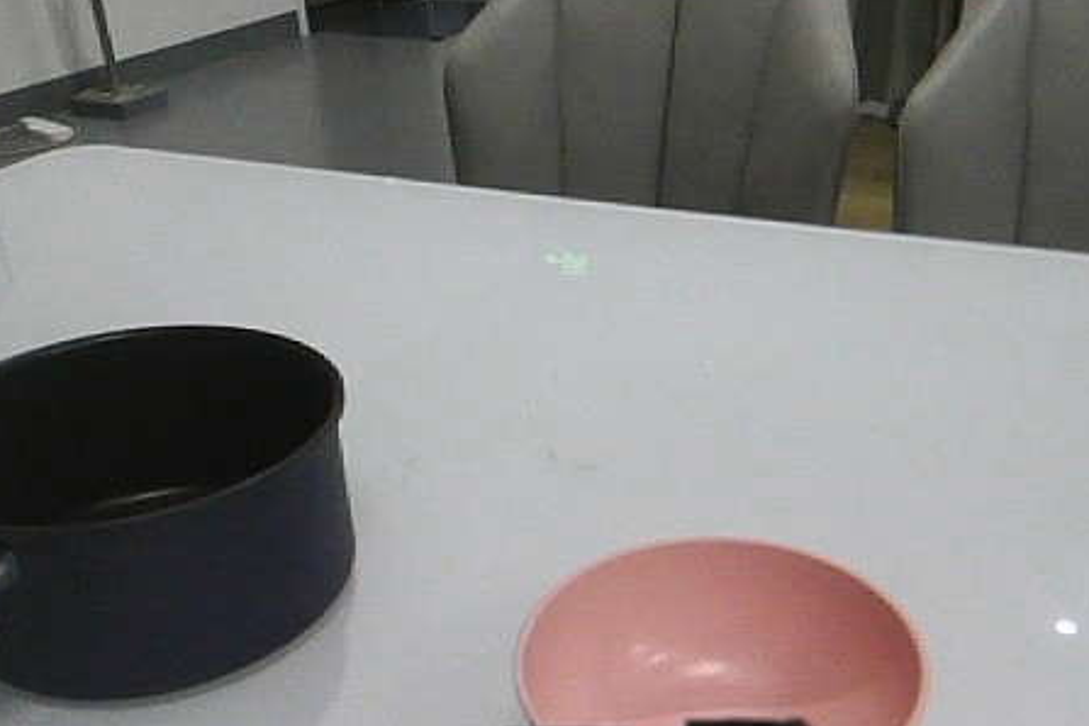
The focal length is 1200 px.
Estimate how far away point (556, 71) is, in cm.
142.3
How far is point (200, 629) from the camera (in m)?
0.450
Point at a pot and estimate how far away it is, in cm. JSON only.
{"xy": [205, 563], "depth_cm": 43.7}
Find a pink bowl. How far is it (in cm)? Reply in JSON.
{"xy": [666, 637], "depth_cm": 45.0}
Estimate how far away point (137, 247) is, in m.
0.890
